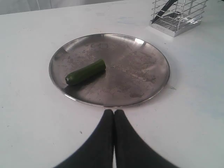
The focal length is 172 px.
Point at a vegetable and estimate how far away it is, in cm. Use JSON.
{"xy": [86, 71], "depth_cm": 34.4}
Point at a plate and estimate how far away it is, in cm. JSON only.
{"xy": [140, 70], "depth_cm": 38.3}
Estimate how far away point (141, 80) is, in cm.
35.6
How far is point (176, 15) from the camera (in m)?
0.622
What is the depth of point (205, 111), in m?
0.302
